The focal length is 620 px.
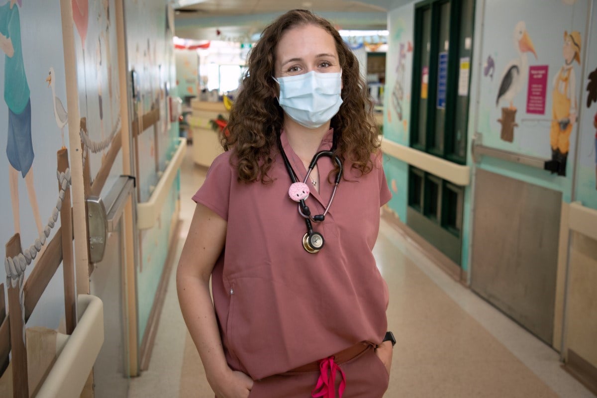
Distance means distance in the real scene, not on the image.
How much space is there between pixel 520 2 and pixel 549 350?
225 cm

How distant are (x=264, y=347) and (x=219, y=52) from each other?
64.9 feet

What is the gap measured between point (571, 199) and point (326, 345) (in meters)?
2.48

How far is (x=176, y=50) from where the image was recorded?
62.3 ft

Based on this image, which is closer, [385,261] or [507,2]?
[507,2]

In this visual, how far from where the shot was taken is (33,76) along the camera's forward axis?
122 cm

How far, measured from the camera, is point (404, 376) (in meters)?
3.50

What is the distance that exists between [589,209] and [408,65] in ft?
12.1

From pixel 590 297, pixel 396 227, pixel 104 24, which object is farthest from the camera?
pixel 396 227

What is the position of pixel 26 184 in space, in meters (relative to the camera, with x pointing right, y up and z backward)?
(-0.52, 0.03, -1.17)

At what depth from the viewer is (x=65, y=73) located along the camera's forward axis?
1.55 meters

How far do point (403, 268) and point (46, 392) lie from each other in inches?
182

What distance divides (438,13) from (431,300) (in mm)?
2807

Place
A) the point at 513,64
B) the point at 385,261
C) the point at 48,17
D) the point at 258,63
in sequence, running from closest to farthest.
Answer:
the point at 48,17 < the point at 258,63 < the point at 513,64 < the point at 385,261

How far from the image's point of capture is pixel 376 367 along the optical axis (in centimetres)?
169

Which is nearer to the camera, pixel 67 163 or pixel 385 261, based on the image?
pixel 67 163

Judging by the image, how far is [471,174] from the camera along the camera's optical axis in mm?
4898

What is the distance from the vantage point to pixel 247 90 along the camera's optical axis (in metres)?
1.75

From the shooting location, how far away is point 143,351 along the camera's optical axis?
364cm

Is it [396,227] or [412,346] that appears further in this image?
[396,227]

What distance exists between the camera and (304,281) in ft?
5.10

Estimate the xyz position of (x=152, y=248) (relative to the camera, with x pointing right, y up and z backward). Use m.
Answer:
(-1.01, -0.34, -4.26)

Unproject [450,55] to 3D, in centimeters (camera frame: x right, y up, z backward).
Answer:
(134, 126, -543)
